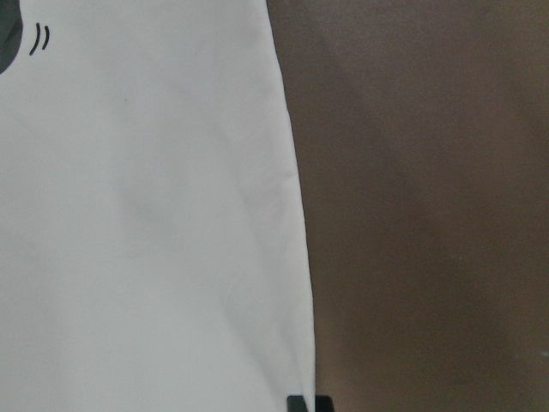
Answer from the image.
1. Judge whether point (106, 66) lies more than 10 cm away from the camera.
Yep
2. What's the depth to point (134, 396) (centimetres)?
Approx. 22.8 cm
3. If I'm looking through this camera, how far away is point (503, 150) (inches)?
Approx. 7.8 in
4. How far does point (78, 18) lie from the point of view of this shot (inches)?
Approx. 10.0 in
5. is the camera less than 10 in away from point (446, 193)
Yep
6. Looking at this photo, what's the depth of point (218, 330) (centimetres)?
Approx. 21.8 cm
